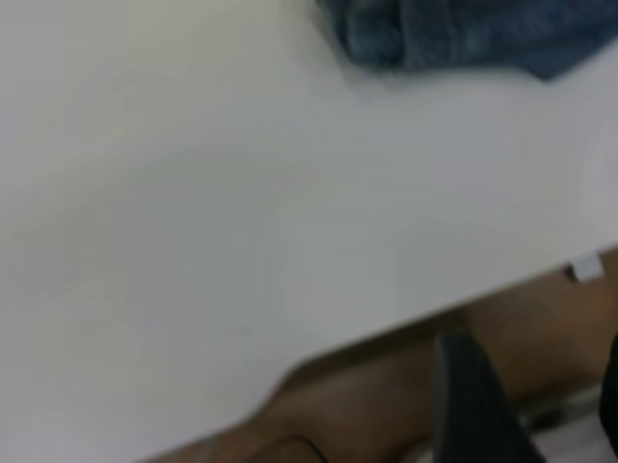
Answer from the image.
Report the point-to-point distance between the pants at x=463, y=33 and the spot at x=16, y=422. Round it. ~18 inches
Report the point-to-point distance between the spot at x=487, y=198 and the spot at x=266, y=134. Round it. ~8 inches
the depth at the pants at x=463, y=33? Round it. ~19 inches
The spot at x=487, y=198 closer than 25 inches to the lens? yes
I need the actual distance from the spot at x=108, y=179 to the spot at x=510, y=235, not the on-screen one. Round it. ~13 inches
